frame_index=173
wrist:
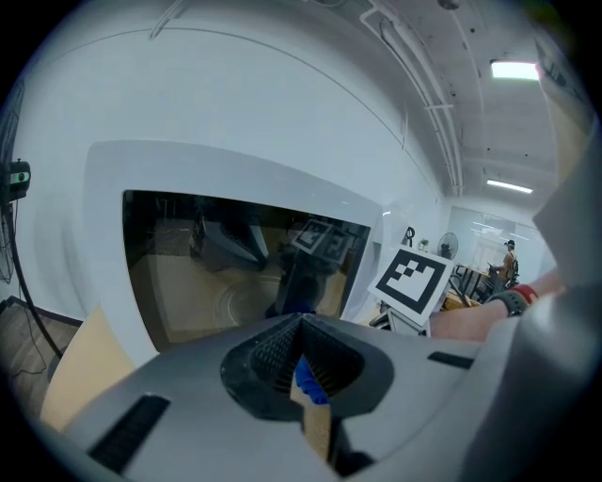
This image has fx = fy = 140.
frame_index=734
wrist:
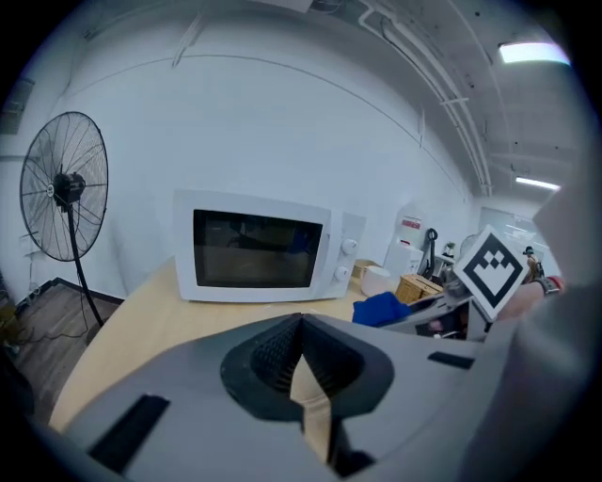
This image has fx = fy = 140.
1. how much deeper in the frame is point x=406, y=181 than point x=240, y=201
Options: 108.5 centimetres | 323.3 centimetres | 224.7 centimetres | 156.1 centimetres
108.5 centimetres
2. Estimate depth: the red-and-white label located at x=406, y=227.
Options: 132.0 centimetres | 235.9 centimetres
132.0 centimetres
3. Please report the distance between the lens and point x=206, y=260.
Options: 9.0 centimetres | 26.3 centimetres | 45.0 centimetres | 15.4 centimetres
26.3 centimetres
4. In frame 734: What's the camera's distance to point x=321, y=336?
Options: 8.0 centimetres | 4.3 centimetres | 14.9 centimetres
8.0 centimetres
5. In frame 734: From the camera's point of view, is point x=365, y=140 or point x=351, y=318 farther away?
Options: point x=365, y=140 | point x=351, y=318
point x=365, y=140
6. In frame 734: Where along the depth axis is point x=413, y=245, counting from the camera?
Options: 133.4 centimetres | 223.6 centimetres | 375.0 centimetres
133.4 centimetres
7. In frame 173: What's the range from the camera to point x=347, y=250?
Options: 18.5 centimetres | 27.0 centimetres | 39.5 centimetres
18.5 centimetres
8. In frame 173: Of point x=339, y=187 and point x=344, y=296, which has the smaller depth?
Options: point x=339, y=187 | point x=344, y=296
point x=339, y=187
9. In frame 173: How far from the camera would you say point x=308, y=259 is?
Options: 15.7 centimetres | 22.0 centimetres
15.7 centimetres
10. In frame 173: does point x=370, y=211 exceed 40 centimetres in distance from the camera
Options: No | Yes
No
